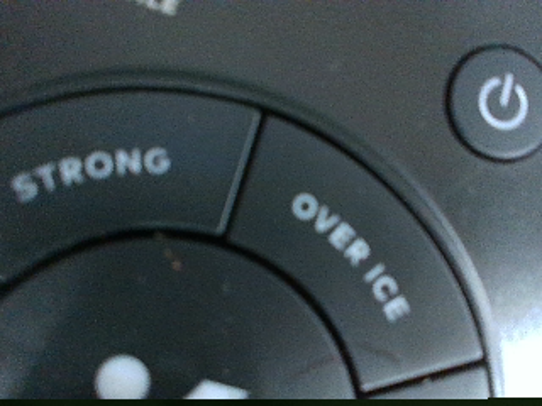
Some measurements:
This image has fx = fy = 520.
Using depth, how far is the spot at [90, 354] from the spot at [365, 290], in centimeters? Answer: roughly 2.6 centimeters
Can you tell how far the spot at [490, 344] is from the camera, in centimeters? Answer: roughly 5.3 centimeters
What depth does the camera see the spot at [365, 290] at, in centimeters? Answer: roughly 5.1 centimeters
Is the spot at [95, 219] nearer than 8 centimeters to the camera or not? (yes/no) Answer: yes
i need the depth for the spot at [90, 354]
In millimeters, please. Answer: roughly 47 millimeters
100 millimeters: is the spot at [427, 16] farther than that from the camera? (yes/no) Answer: no
